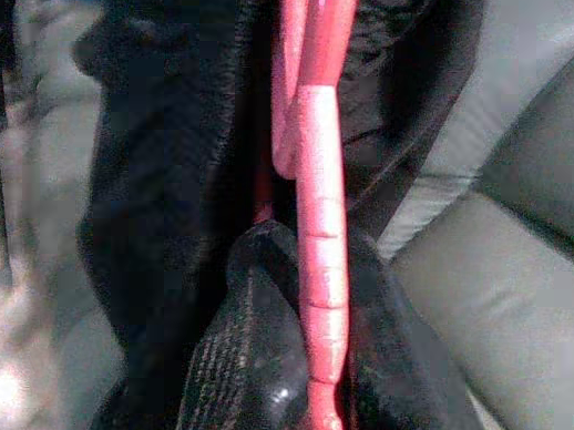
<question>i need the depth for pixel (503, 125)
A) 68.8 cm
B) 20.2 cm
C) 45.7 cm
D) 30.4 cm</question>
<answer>A</answer>
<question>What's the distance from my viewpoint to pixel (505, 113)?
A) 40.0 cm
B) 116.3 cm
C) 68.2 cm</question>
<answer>C</answer>
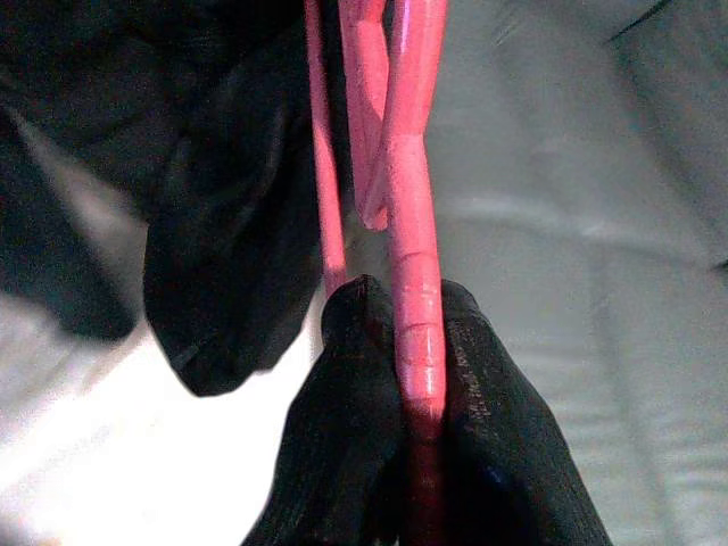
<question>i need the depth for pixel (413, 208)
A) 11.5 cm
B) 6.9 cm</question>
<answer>B</answer>
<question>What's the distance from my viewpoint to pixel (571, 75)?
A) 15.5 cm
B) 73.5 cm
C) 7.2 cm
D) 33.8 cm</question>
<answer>B</answer>
